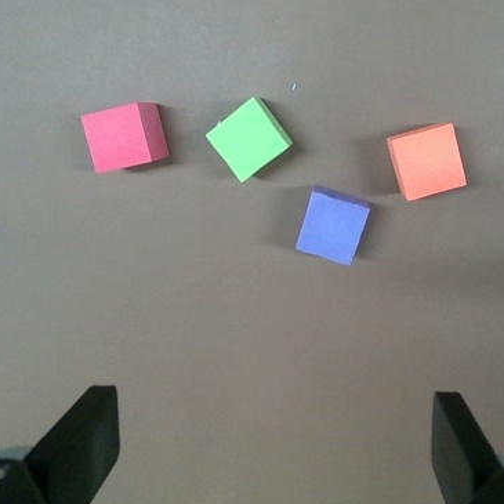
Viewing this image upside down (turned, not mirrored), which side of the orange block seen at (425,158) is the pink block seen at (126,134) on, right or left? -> Right.
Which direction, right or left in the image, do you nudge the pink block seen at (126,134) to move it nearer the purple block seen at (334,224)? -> Right.
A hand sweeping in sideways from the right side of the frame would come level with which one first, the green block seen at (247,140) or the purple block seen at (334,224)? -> The purple block.
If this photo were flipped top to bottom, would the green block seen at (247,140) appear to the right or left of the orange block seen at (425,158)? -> Left.
